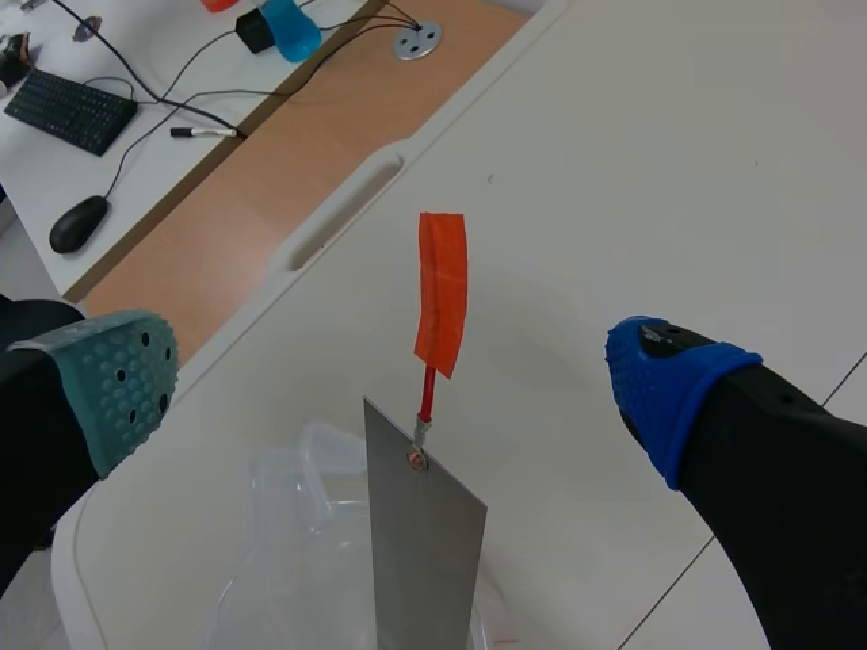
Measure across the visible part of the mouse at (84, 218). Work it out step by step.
True span ≈ 10.8 cm
Edge pixels: (53, 250), (105, 198)
Apparent span = √((105 - 53)² + (250 - 198)²) = 74 px
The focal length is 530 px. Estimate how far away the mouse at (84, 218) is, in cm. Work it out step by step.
Distance from the camera = focal length × true span / apparent span = 530 × 10.8 / 74 = 77.4 cm
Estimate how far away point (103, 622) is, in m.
0.280
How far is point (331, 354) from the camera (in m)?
0.306
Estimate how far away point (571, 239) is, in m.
0.289
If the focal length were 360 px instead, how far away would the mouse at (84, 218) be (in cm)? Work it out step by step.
Distance from the camera = focal length × true span / apparent span = 360 × 10.8 / 74 = 52.5 cm
